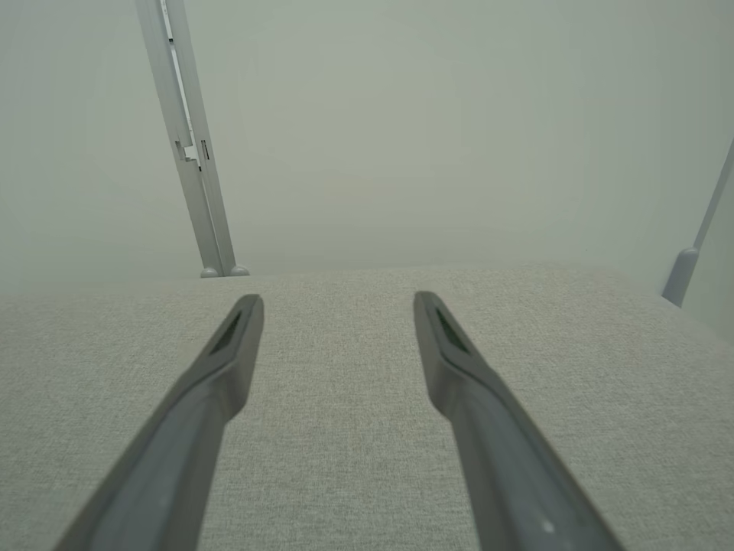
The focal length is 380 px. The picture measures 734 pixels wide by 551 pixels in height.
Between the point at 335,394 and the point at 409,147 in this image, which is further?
the point at 409,147

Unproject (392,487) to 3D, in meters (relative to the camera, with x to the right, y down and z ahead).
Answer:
(0.015, 0.127, 0.228)

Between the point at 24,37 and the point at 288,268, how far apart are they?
2.063 feet

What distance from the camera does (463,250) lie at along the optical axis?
0.811 m

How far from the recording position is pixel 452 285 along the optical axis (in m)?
0.449

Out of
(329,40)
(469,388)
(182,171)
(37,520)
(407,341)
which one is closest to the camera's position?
(469,388)

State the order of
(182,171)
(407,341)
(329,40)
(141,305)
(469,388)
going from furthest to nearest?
1. (182,171)
2. (329,40)
3. (141,305)
4. (407,341)
5. (469,388)

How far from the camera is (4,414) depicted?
26.0 centimetres

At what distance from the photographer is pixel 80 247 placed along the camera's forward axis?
753 millimetres

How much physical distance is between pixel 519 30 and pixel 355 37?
0.264 m

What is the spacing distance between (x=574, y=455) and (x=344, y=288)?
268 mm

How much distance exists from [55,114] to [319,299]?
2.146 feet

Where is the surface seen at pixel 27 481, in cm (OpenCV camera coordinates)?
(-22.2, 13.6, 21.6)

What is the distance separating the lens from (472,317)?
0.384 metres

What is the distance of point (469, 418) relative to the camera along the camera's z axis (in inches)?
2.98

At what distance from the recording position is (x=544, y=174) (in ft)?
2.448

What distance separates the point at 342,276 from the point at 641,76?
2.080ft

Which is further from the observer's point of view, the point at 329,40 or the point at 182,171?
the point at 182,171

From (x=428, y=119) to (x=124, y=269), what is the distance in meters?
0.707

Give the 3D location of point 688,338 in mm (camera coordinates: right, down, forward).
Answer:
(294, 58, 370)

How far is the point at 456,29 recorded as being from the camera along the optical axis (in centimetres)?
62.2

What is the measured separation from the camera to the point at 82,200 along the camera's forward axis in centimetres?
70.7

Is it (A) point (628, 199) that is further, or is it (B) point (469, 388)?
(A) point (628, 199)
